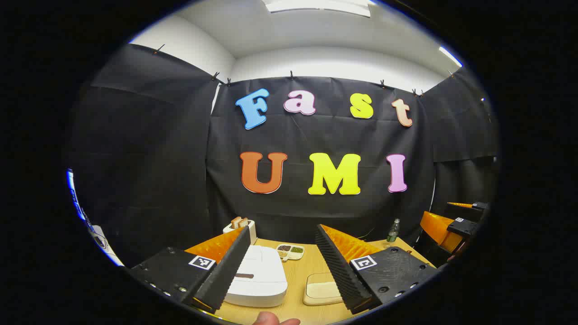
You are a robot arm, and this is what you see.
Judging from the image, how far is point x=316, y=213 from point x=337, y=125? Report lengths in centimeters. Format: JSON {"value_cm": 66.6}
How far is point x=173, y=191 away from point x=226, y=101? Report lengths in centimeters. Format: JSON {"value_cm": 83.8}
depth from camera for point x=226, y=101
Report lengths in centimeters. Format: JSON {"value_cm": 96.0}
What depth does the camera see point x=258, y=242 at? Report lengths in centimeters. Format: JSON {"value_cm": 74.8}
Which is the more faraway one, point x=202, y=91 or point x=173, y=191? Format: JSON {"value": "point x=202, y=91"}
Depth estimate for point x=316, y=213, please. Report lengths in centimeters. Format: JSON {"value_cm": 85.0}
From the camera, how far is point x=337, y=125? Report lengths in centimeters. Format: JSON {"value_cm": 89.3}
